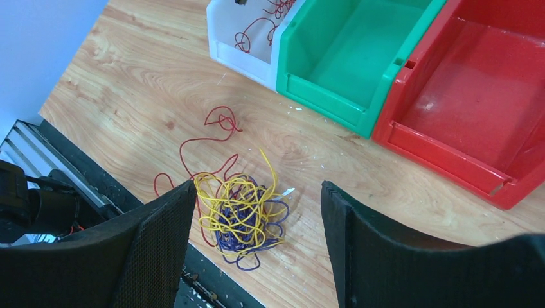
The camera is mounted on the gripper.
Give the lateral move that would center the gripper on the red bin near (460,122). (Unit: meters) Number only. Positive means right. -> +0.192
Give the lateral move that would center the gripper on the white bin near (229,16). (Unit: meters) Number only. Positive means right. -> -0.047
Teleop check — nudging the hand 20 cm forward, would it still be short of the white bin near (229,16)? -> Yes
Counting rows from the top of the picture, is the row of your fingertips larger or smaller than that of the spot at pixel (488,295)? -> Smaller
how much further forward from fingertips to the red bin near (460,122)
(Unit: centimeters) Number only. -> 11.5
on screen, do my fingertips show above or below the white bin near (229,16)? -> Below
